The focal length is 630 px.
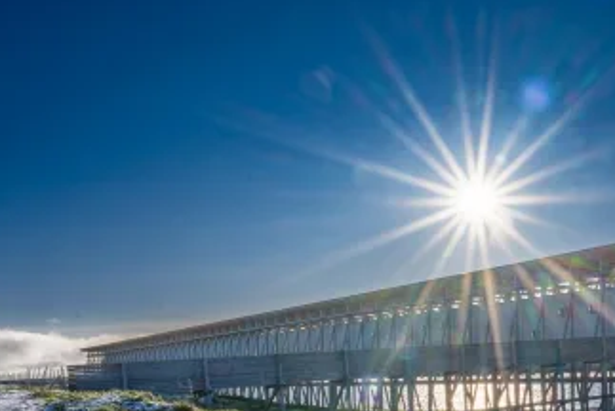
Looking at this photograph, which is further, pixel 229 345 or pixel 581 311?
pixel 229 345

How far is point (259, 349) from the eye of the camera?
67278mm

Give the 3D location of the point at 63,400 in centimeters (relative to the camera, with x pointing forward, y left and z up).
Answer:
(2325, 841, -696)

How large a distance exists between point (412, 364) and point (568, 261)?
990 centimetres

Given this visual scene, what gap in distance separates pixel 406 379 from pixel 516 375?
17.8 ft

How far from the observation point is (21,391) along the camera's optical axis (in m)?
31.1

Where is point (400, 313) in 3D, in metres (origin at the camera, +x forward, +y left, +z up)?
(45.43, -6.86, -7.94)

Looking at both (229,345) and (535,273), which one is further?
(229,345)

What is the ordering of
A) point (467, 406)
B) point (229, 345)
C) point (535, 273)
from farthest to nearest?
point (229, 345), point (535, 273), point (467, 406)

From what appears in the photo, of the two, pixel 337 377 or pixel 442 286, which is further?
pixel 442 286

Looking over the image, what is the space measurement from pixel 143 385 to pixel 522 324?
66.8 ft

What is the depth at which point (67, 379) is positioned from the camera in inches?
1541

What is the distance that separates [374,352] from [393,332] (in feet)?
54.5

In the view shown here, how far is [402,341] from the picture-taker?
44.3m

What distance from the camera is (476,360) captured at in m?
27.1

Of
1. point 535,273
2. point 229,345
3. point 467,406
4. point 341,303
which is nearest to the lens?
point 467,406

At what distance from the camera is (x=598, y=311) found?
1192 inches

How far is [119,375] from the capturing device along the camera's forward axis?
3224cm

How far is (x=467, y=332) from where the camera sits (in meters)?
37.1

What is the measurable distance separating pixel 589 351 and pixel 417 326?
18.6 meters

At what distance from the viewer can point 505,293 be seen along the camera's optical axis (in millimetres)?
36064

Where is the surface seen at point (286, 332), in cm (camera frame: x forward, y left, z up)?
(6244, 191, -1260)

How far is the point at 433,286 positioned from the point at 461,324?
10.5 feet
